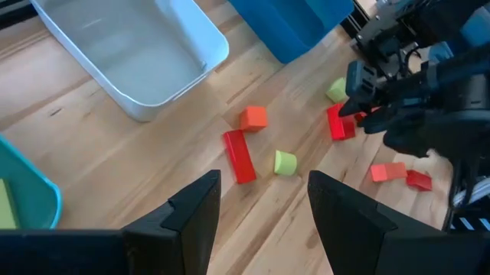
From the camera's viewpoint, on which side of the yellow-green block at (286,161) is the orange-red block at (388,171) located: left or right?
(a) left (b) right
(b)
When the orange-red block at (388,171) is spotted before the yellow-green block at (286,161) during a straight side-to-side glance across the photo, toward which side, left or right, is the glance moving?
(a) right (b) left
(b)
